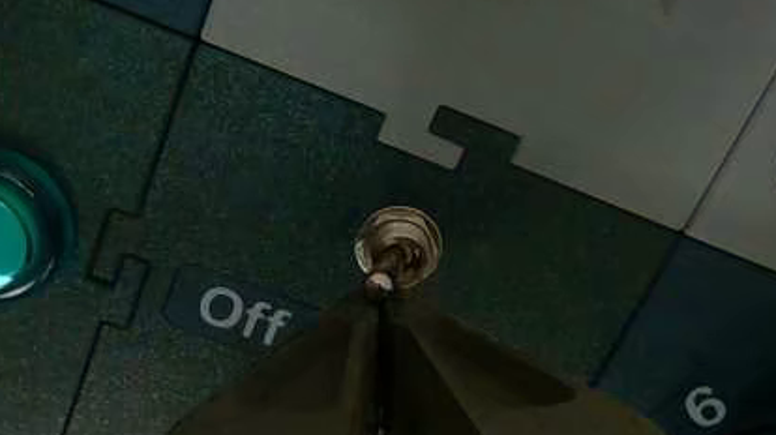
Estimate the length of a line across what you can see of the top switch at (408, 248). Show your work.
True size ≈ 1.6 cm
Edges: (353, 248), (441, 248)
Size in the image = 441 - 353 = 88 px
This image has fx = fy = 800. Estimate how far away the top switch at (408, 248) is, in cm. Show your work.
Distance from the camera = focal length * true size / size in the image = 800 * 1.6 / 88 = 14.5 cm
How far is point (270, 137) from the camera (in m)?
0.145
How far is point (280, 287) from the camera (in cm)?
15.5
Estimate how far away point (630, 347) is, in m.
0.157
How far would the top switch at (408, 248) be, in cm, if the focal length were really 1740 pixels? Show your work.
Distance from the camera = focal length * true size / size in the image = 1740 * 1.6 / 88 = 31.6 cm
